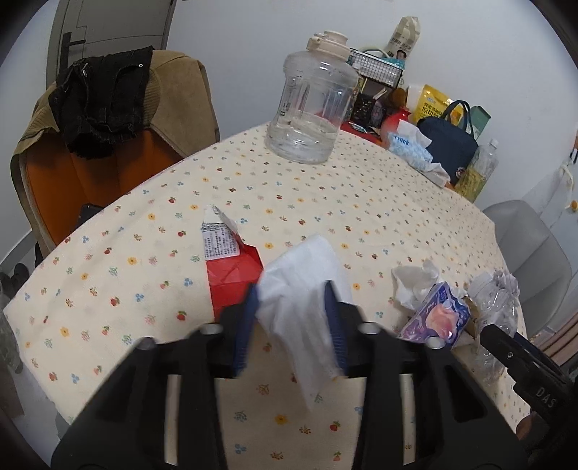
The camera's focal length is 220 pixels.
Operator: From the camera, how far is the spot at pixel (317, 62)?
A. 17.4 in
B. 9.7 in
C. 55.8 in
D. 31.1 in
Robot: B
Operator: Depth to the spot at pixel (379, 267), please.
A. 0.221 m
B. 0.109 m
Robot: A
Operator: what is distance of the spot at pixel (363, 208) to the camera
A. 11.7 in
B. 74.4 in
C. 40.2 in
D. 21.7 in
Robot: A
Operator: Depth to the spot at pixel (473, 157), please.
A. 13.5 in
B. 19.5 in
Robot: B
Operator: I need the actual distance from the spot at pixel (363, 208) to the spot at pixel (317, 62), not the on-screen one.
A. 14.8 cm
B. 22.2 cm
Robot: B
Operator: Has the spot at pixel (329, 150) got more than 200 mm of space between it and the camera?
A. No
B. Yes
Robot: B
